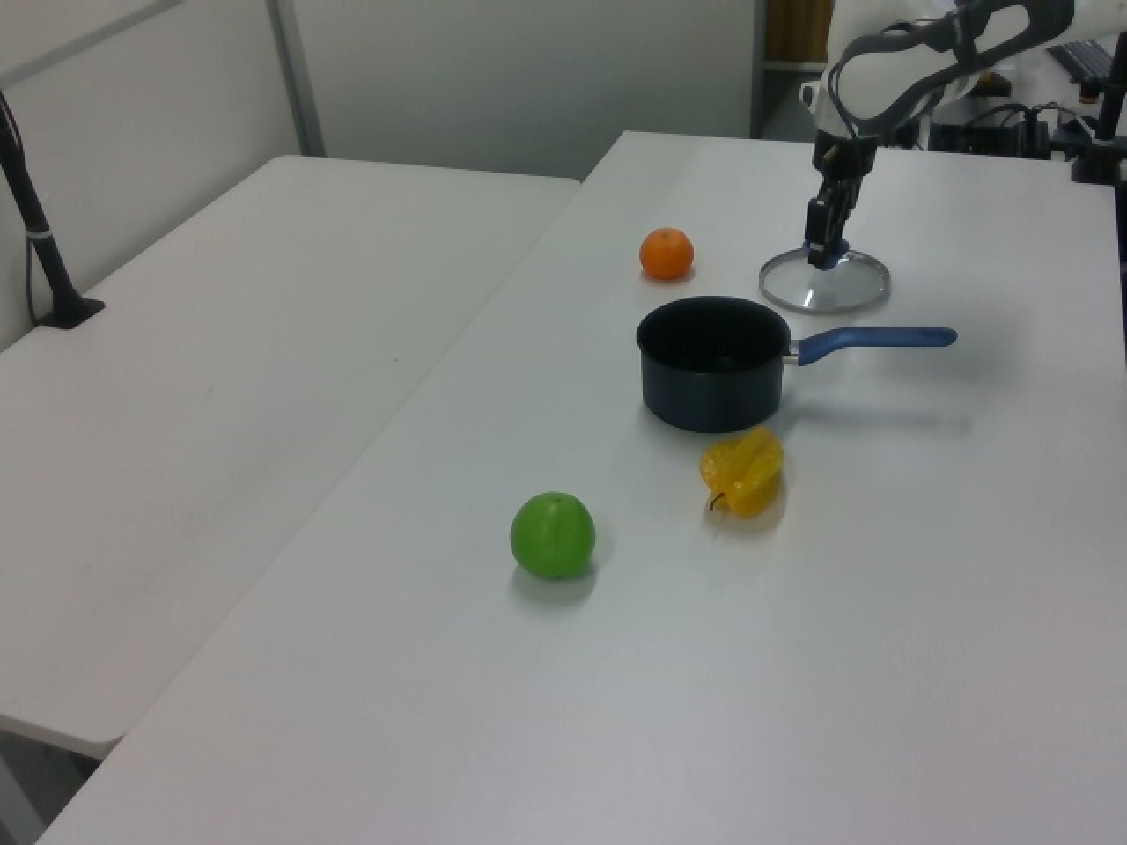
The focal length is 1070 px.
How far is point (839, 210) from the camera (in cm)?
134.5
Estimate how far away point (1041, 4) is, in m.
0.98
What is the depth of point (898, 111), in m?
1.12
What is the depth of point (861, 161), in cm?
129.8
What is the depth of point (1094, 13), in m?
0.98
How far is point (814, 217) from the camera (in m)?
1.32
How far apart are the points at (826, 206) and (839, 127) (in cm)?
9.4
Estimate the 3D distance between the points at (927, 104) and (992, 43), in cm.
12.0
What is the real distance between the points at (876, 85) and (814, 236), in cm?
26.4
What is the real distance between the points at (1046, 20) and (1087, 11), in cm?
3.4
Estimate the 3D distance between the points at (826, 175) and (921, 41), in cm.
26.2
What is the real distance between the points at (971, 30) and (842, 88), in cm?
14.6
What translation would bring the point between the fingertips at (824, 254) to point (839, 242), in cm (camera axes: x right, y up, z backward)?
2.2, 1.8, -1.2
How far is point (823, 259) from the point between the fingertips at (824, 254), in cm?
3.6
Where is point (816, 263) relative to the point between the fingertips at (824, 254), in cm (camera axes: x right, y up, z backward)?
-1.9, -1.6, 3.0
